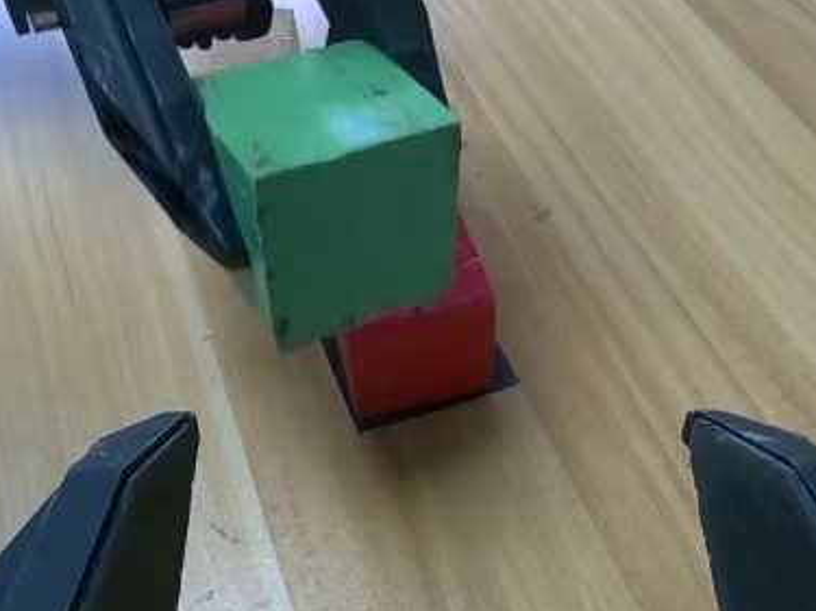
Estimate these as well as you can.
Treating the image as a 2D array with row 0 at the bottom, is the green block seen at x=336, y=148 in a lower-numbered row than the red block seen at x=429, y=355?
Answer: no
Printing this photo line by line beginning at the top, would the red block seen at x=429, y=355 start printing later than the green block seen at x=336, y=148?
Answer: yes
